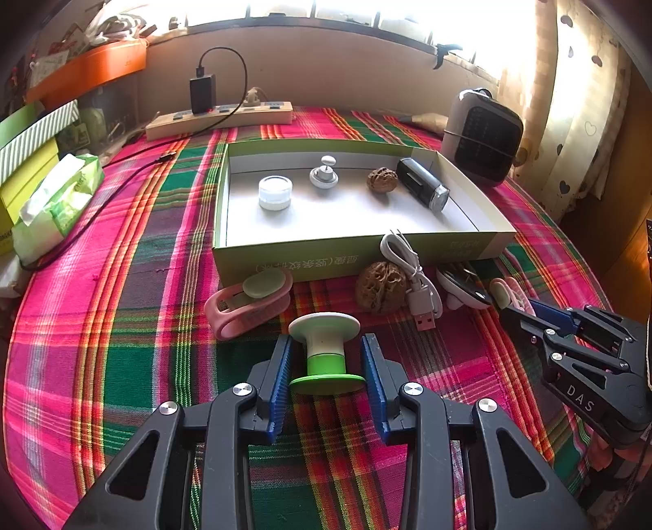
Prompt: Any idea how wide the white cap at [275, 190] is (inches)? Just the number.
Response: 1.0

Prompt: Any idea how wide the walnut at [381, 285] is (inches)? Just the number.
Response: 1.1

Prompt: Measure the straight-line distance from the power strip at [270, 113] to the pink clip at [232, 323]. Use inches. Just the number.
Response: 13.7

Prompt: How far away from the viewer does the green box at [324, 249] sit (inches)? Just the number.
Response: 5.2

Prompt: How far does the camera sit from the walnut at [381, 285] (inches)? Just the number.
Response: 5.0

